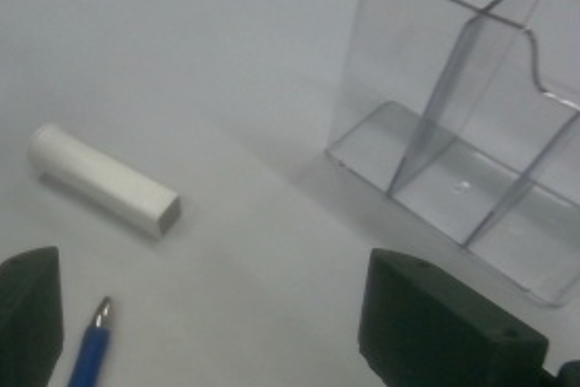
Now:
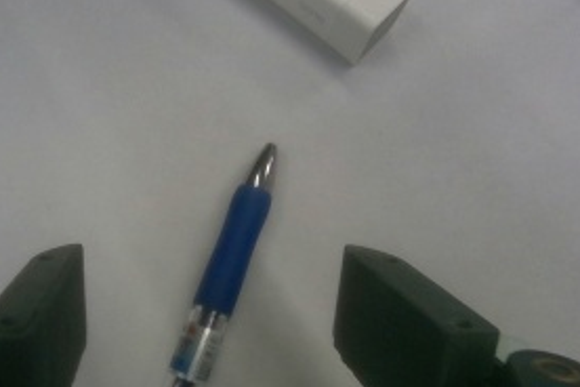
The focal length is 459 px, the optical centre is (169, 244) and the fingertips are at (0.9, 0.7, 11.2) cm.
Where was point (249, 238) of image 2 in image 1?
[92, 361]
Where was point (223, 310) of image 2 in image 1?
out of view
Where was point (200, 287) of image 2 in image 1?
out of view
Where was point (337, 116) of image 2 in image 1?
[152, 273]
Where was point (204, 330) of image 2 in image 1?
out of view
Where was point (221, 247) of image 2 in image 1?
[77, 369]
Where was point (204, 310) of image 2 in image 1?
out of view
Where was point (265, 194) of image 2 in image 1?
[105, 330]
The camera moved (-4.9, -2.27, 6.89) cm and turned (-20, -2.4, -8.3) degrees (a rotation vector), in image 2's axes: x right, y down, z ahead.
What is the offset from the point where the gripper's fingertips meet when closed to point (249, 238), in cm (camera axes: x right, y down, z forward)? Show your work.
In image 1: (92, 361)
Lens distortion: small
Without the rotation = (92, 361) rotated by (20, 2.4, 8.3) degrees = (109, 188)
Shift in x = 109 - 249 = -140 px
Pixels from centre = 109 - 169 = -60 px
Depth = (focal length · move right - pixels from centre · move ahead) / shift = (459 · (-4.9) - (-60) · 6.89) / (-140) = (-2249.1 - (-413.4)) / (-140) = -1835.7 / (-140) = 13.1 cm
Right of the camera = (x - centre x) · depth / focal length = (249 - 169) · 13.1 / 459 = 2.3 cm
Down from the camera = (y - centre y) · depth / focal length = (238 - 244) · 13.1 / 459 = -0.2 cm
From the fingertips = (right, down, depth) - fingertips = (2.3, -0.2, 13.1) - (0.9, 0.7, 11.2) = (1.4, -0.9, 1.9) cm
Between the fingers? no
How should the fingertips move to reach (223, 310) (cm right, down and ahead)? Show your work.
In image 1: out of view, so can't triangulate
Depth by eye ≈ 12.9 cm
Right of the camera = (x - centre x) · depth / focal length = (223 - 169) · 12.9 / 459 = 1.5 cm
Down from the camera = (y - centre y) · depth / focal length = (310 - 244) · 12.9 / 459 = 1.9 cm
From the fingertips = (right, down, depth) - fingertips = (1.5, 1.9, 12.9) - (0.9, 0.7, 11.2) = (0.6, 1.2, 1.7) cm
Between the fingers? maybe
